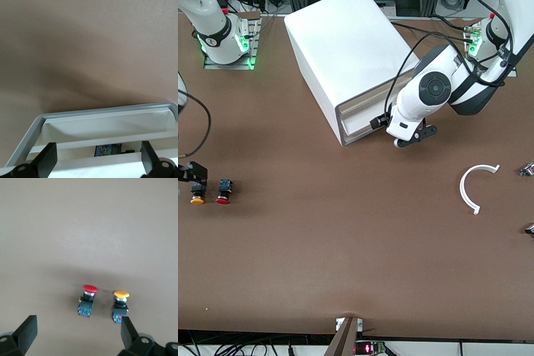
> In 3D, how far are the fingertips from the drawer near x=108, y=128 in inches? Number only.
4.9
